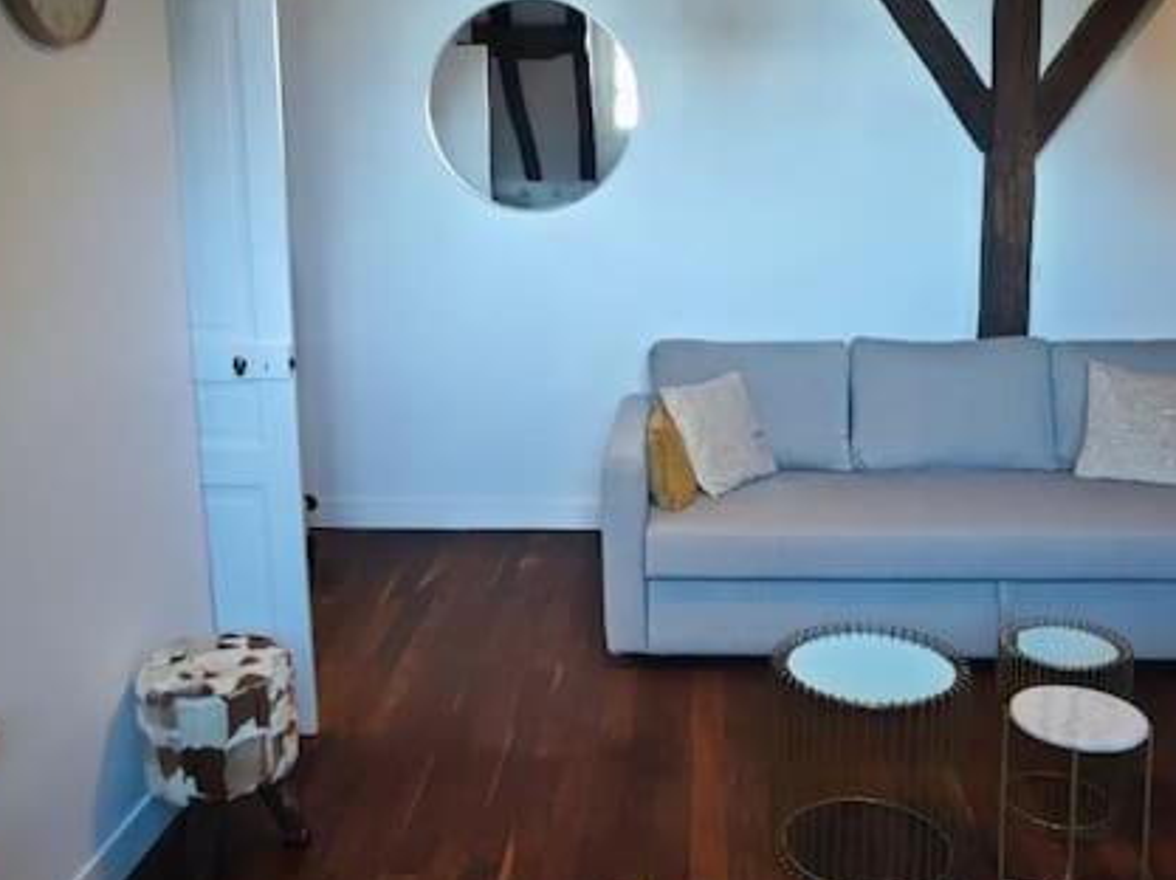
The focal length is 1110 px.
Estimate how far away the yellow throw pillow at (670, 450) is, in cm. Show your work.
Opposite edges: (652, 403), (686, 509)
Actual size ≈ 33.6 cm
Apparent size = √((686 - 652)² + (509 - 403)²) = 111 px
Distance = focal length × actual size / apparent size = 1110 × 33.6 / 111 = 336.0 cm
